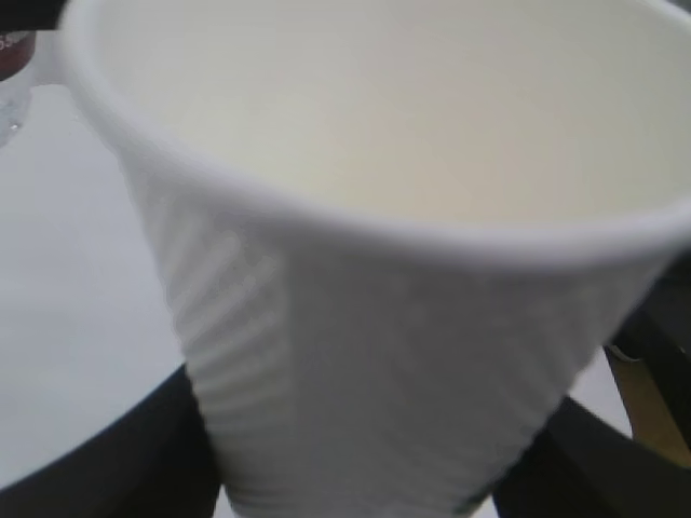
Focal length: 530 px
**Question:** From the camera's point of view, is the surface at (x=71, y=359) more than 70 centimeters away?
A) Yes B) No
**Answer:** B) No

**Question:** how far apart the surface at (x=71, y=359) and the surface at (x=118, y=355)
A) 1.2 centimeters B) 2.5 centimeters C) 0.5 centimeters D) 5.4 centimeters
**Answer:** B) 2.5 centimeters

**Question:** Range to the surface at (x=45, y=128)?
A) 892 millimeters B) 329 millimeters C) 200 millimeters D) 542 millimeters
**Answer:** D) 542 millimeters

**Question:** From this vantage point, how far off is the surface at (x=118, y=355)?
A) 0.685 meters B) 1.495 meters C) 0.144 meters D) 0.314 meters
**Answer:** D) 0.314 meters

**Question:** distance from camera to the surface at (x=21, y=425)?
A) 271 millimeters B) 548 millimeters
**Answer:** A) 271 millimeters

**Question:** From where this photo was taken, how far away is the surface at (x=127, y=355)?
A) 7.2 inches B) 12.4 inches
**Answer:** B) 12.4 inches

